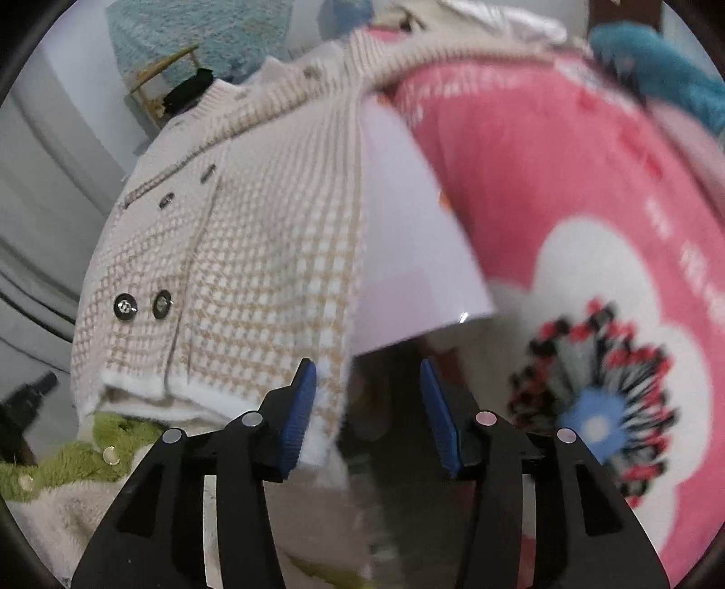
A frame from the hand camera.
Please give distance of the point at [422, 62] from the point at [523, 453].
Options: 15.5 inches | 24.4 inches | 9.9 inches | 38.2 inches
15.5 inches

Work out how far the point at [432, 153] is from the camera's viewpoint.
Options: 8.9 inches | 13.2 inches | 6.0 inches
8.9 inches

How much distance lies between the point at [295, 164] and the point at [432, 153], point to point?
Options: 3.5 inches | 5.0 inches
5.0 inches

